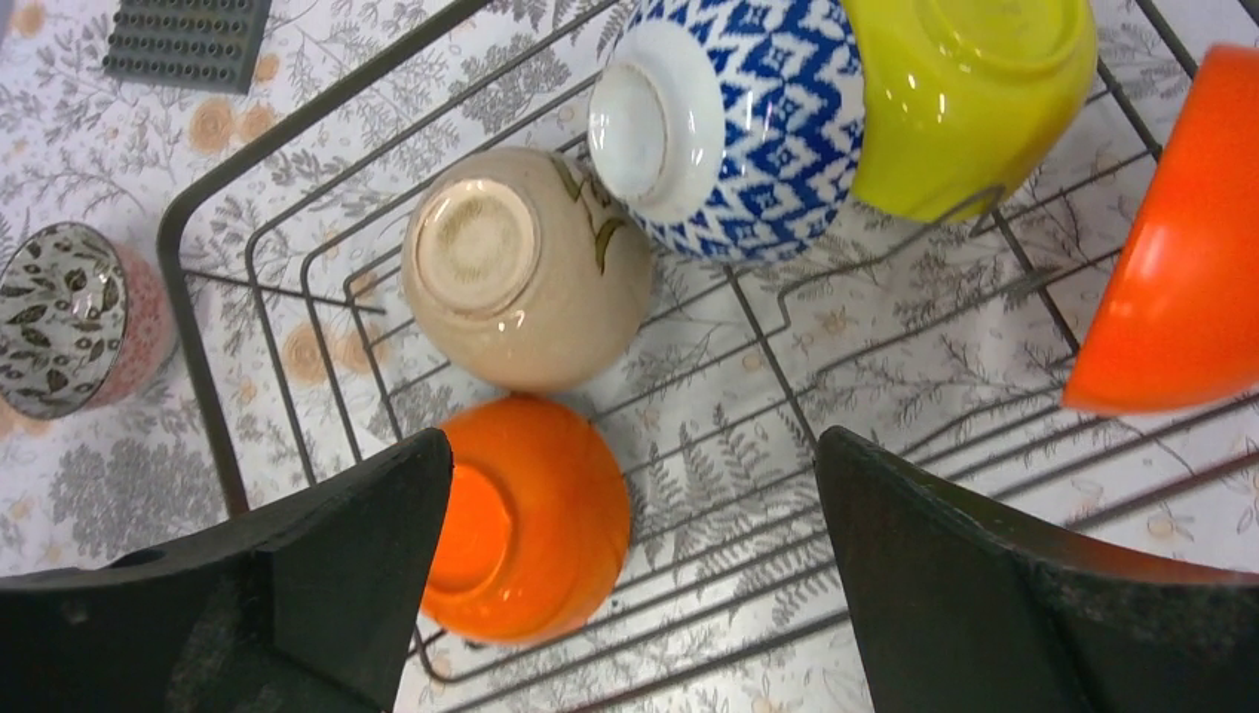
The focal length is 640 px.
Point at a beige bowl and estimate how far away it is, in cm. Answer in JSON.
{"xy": [526, 253], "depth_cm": 25.1}
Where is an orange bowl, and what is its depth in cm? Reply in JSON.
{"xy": [535, 528], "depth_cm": 25.5}
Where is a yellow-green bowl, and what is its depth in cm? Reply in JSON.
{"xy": [982, 66], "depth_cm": 19.8}
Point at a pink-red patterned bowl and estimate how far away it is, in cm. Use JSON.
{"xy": [85, 305], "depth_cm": 41.9}
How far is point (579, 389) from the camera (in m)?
0.334
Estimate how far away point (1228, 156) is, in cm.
15.0
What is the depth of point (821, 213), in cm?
22.8
